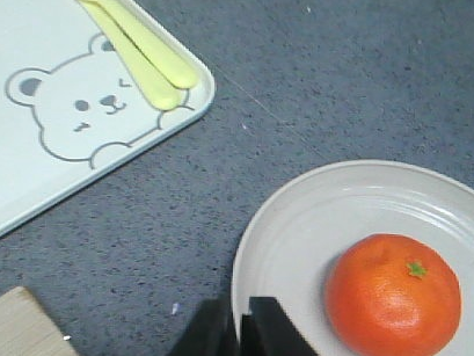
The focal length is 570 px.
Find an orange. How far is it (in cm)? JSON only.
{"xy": [392, 292], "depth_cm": 28.6}
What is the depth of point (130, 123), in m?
0.39
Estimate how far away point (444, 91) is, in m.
0.46
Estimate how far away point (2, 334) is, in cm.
29.1
